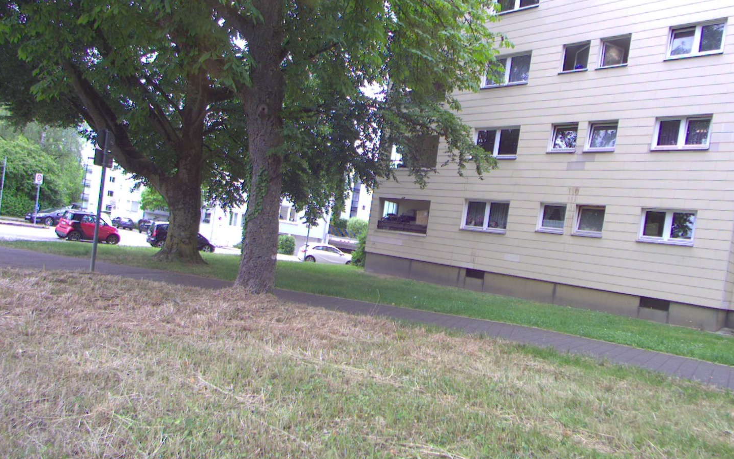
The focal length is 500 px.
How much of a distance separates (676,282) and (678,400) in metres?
10.8

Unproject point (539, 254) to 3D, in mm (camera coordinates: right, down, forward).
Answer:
(5909, 831, 17095)

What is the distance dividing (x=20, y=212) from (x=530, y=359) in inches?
1747

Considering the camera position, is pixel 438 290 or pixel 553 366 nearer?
pixel 553 366

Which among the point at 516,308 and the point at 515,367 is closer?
the point at 515,367

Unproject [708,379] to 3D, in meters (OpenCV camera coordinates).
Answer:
(4.71, 2.00, 6.74)

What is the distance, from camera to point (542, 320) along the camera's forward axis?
11.0m

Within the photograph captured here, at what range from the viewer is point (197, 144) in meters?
16.0

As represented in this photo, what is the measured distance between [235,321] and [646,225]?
13599 millimetres

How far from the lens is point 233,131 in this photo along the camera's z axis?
53.5ft

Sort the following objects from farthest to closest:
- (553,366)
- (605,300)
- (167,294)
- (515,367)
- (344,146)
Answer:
(605,300) > (344,146) > (167,294) > (553,366) > (515,367)

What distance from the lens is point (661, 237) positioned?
14.8 metres

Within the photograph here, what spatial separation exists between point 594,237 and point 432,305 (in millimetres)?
7204

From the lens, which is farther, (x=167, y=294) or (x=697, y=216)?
(x=697, y=216)

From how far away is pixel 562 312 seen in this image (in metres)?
14.1

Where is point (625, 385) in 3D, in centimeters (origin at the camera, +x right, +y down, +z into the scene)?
(294, 171, 556)

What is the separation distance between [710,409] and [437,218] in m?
15.4

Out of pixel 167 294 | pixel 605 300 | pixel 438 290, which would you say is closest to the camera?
pixel 167 294

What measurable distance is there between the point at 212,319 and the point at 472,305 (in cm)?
820

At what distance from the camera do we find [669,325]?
516 inches

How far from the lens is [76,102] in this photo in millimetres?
16585

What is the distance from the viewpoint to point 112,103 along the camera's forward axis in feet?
51.4

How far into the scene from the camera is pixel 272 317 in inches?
265
